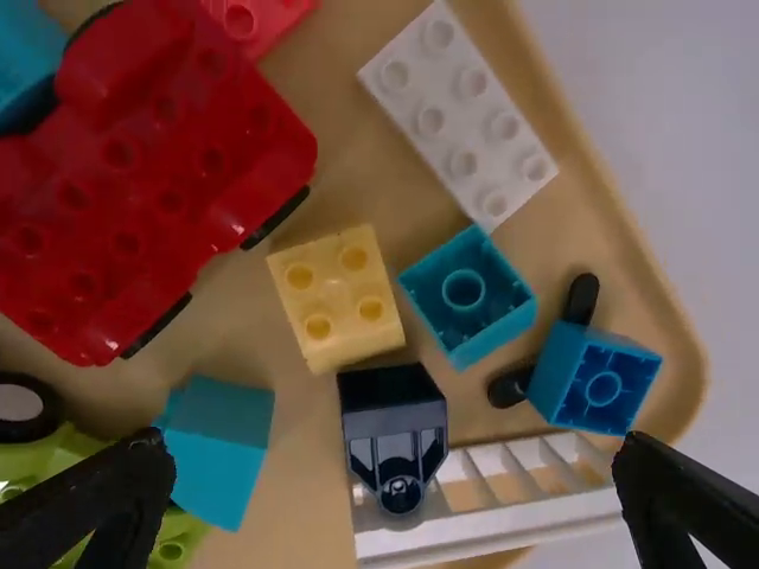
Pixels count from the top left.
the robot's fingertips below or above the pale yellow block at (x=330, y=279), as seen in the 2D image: below
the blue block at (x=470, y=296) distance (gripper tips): 7 cm
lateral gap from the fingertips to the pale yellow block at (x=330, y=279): 2 cm left
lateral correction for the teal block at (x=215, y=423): left
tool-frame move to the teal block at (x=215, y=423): 5 cm left, 3 cm down, 4 cm forward
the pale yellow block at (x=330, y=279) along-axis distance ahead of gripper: 6 cm
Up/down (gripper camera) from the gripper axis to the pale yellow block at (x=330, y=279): up
